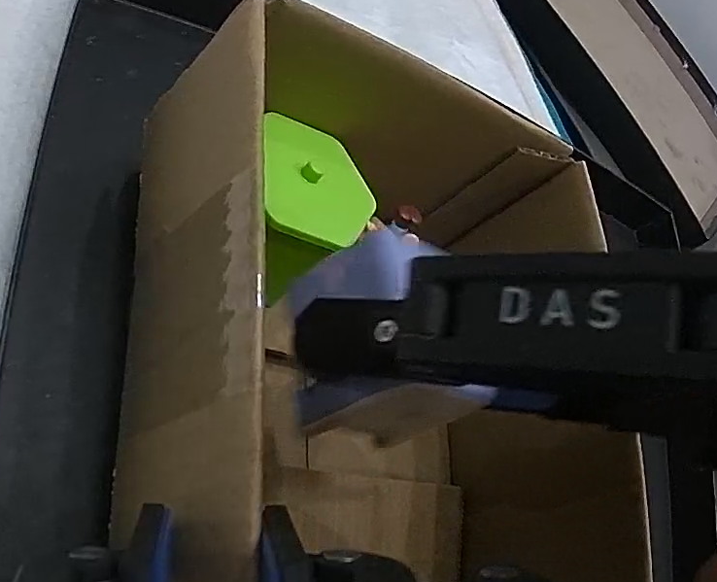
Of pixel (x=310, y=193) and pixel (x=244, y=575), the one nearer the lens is pixel (x=244, y=575).
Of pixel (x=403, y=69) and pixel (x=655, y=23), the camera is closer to pixel (x=403, y=69).
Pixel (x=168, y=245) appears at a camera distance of 206 millimetres.
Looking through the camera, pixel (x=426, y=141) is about 276 millimetres away.
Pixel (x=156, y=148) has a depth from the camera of 235 millimetres.
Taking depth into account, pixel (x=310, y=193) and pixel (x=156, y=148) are 54 millimetres apart.
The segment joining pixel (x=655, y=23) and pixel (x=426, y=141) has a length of 769 millimetres.
